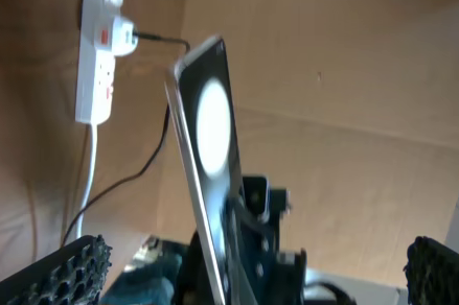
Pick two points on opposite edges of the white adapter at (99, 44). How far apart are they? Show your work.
Real size ≈ 6.9 cm
Edges: (79, 43), (134, 47)
Size in the image = √((134 − 79)² + (47 − 43)²) = 55 px
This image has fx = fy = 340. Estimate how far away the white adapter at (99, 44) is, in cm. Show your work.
Distance from the camera = focal length × real size ÷ size in the image = 340 × 6.9 ÷ 55 = 42.7 cm
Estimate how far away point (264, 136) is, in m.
0.869
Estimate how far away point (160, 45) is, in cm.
72.9
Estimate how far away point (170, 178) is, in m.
0.908
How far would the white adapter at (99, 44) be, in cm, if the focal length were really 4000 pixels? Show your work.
Distance from the camera = focal length × real size ÷ size in the image = 4000 × 6.9 ÷ 55 = 501.8 cm
